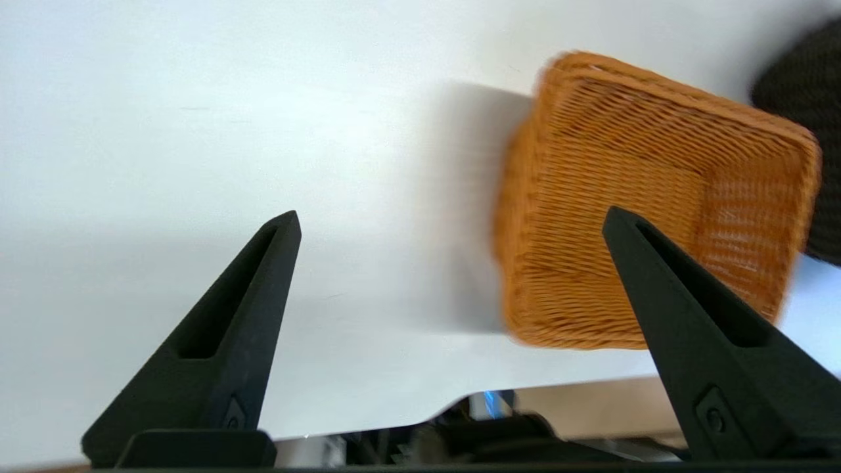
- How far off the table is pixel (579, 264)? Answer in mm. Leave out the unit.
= 18
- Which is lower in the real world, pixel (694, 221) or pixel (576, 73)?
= pixel (694, 221)
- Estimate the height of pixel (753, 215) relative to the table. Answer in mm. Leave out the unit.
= 71
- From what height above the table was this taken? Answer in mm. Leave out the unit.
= 320
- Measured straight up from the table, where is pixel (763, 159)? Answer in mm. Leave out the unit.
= 71
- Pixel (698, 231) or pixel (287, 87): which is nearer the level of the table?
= pixel (287, 87)
